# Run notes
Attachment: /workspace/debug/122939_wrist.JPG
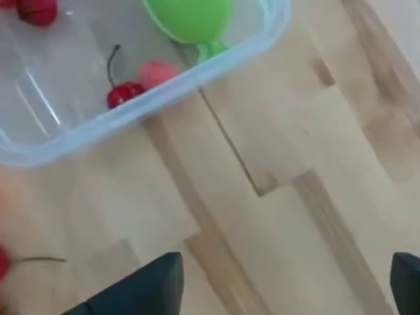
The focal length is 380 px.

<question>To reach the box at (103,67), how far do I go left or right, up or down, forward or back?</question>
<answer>11.5 centimeters left, 5.3 centimeters up, 16.6 centimeters forward</answer>
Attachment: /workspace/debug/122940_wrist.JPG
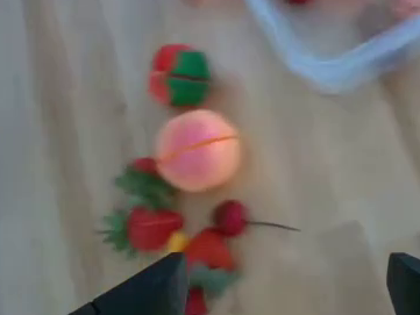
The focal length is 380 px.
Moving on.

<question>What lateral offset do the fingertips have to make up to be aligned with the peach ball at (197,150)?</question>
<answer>4.9 centimeters left</answer>
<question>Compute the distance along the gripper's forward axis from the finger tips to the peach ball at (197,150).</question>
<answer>approx. 12.5 centimeters</answer>
